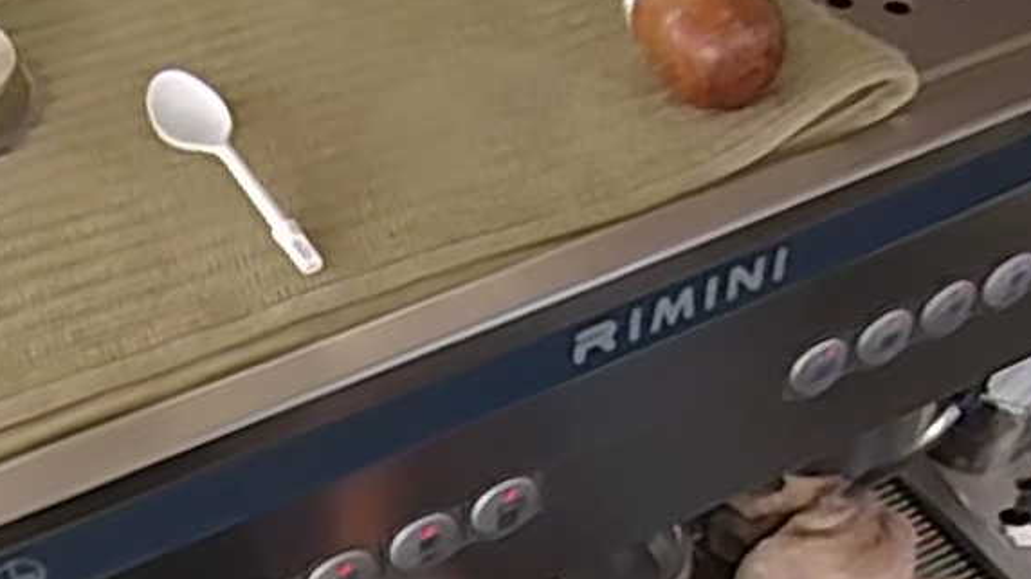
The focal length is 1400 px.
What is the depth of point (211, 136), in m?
0.36
